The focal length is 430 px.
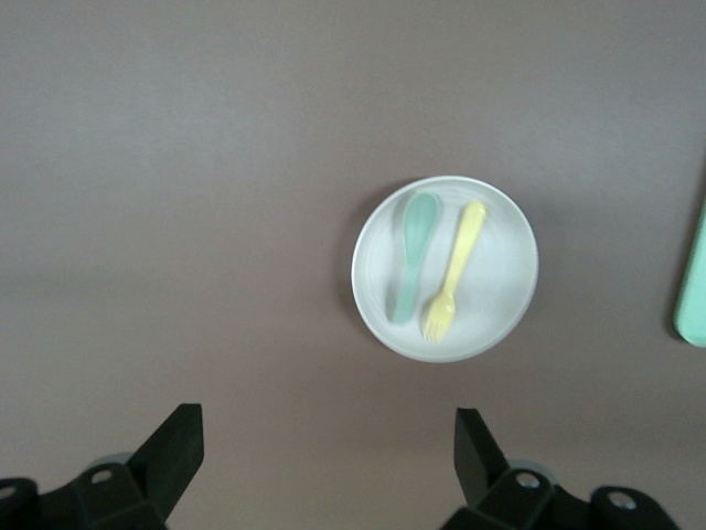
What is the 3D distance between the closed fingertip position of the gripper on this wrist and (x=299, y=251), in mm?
311

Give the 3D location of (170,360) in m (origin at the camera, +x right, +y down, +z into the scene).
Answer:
(-0.208, 0.102, 0.477)

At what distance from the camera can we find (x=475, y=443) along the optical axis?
12.5 centimetres

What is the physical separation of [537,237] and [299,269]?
0.268 meters

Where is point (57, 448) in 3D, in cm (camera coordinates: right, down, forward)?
(-34.6, 20.7, 49.1)

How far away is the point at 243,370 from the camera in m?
0.487

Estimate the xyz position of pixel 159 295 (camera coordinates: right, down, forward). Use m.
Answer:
(-0.212, 0.028, 0.459)

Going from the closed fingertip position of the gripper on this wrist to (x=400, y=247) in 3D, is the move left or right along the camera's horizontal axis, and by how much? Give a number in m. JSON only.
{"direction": "right", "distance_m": 0.058}

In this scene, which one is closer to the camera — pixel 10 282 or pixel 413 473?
pixel 10 282

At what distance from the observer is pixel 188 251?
450mm

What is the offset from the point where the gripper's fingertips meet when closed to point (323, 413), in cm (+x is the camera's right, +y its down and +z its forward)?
(-2.9, 10.9, 34.4)

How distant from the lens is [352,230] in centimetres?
46.0

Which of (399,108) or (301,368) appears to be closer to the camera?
(399,108)

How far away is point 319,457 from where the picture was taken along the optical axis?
52.1cm

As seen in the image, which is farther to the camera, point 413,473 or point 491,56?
point 413,473

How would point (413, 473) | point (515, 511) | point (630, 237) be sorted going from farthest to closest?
1. point (413, 473)
2. point (630, 237)
3. point (515, 511)

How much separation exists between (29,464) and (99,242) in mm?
283

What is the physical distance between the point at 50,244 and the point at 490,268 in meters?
0.468

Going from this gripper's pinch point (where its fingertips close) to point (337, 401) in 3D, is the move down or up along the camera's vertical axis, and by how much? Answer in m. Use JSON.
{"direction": "down", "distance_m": 0.093}

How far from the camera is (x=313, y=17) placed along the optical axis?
407 millimetres

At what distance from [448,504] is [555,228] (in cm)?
37.4

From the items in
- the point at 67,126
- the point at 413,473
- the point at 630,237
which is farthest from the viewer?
the point at 413,473

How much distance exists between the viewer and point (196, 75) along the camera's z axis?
41.1 cm

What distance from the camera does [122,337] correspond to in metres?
0.466

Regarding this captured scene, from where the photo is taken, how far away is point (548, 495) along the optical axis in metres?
0.101

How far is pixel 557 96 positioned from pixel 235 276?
0.389 meters

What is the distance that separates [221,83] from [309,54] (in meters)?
0.090
